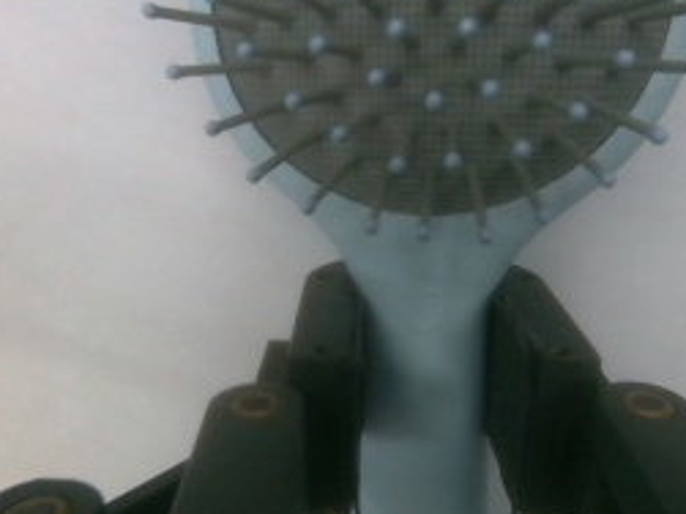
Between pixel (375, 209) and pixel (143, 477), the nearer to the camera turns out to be pixel (375, 209).
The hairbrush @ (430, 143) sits 0.08 m from the camera.
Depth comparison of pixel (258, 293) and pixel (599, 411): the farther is pixel (258, 293).
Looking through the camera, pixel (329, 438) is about 0.07 m away.
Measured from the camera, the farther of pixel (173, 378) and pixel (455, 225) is pixel (173, 378).
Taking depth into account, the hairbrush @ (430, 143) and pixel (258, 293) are 0.07 m apart.
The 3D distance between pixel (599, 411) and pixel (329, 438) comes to 0.03 m.
